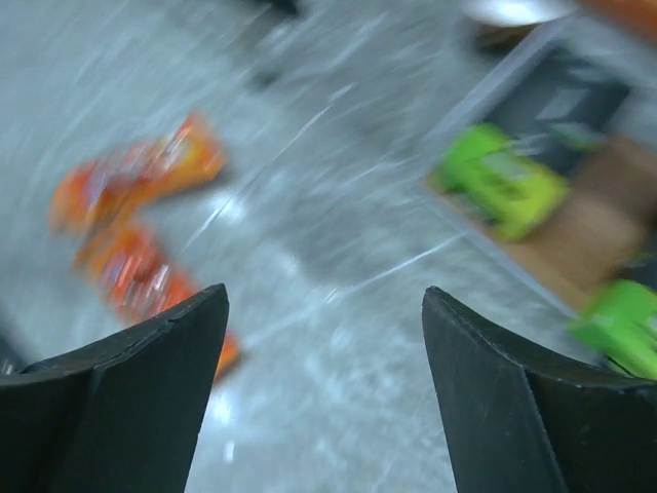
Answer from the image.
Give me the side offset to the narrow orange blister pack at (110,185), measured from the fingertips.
22.4 cm to the left, approximately.
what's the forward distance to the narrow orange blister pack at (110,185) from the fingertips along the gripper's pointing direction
22.1 cm more.
